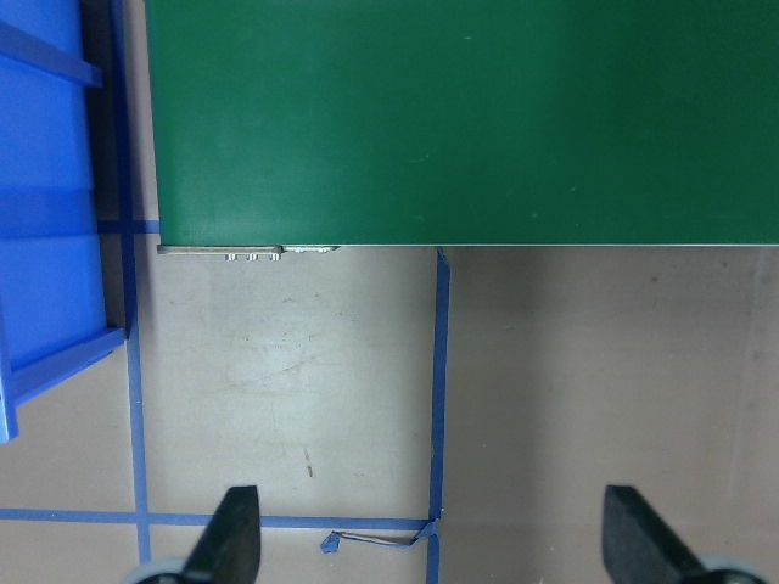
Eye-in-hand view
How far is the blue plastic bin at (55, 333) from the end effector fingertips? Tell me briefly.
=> 31.1 cm away.
